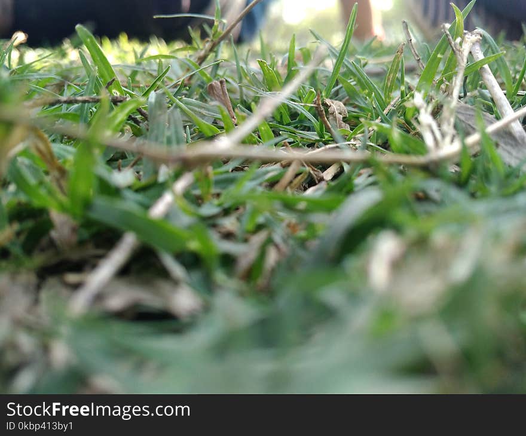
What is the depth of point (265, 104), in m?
0.154
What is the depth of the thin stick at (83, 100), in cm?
21.2
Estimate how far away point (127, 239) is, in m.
0.149
